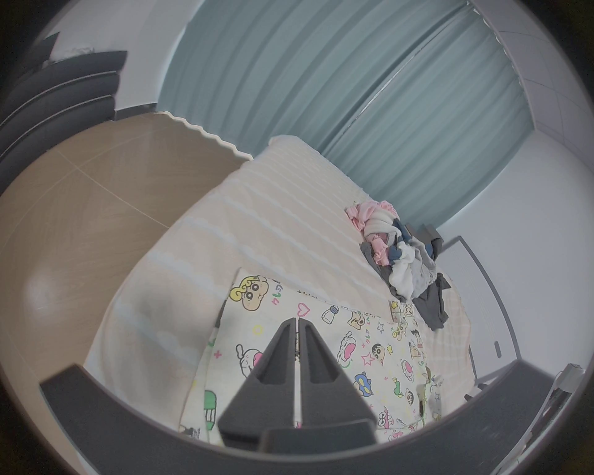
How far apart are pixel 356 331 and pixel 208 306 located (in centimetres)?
25.1

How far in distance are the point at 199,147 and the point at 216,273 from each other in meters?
1.288

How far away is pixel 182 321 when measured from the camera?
0.131m

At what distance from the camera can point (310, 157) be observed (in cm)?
81.3

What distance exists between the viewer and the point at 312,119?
1.091 metres

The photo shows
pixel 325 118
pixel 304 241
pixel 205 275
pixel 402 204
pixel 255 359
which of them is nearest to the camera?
pixel 255 359

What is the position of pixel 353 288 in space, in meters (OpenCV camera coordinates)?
(0.125, 0.110, 0.331)

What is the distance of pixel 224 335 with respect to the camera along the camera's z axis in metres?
0.147

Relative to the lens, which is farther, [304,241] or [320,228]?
[320,228]

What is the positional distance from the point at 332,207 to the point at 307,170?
0.220 meters

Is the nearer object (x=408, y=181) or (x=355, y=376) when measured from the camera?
(x=355, y=376)

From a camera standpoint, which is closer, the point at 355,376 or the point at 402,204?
the point at 355,376

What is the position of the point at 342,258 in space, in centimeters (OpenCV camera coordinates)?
(11.2, 5.1, 37.9)

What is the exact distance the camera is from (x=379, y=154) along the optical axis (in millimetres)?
1199

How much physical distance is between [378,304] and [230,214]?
386mm

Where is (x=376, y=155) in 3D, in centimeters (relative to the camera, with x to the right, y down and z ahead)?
(69.0, -71.6, 120.8)

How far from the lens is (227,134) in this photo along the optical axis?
121.2 centimetres

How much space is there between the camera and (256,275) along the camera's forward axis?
219 millimetres

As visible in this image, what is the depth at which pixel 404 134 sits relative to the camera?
103.9cm

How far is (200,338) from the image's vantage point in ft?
0.431

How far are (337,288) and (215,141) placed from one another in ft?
5.126

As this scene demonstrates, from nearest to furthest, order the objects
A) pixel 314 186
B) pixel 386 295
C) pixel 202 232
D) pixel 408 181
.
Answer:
pixel 202 232 → pixel 386 295 → pixel 314 186 → pixel 408 181

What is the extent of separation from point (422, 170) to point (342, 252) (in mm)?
1526
